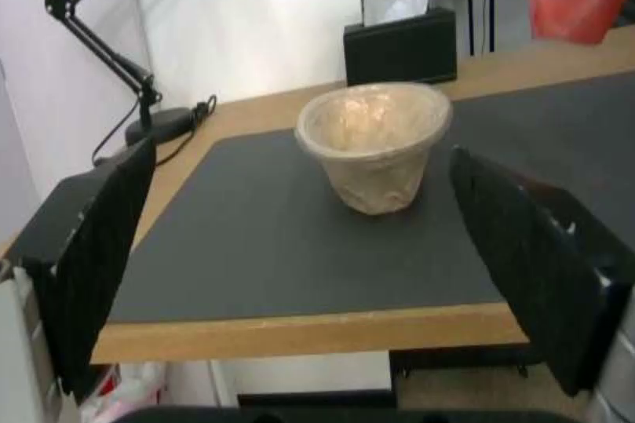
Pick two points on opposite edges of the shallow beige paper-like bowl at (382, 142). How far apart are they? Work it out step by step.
Physical size: about 14.0 cm
Opposite edges: (305, 106), (426, 163)
Apparent size = sqrt((426 - 305)^2 + (163 - 106)^2) = 134 px
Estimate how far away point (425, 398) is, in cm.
116.5
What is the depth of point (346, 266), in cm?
33.2
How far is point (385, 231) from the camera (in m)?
0.359
